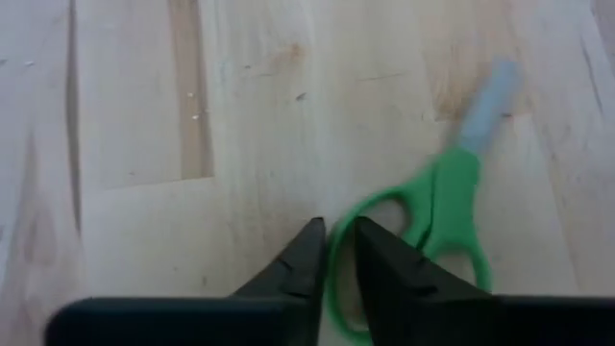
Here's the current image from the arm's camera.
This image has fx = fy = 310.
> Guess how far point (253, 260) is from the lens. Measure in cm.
9.0 cm
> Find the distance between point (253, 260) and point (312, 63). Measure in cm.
6.3 cm
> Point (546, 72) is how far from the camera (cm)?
11.1 cm
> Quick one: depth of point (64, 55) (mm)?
93 mm
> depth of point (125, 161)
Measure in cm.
9.0 cm
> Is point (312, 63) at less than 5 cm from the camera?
no
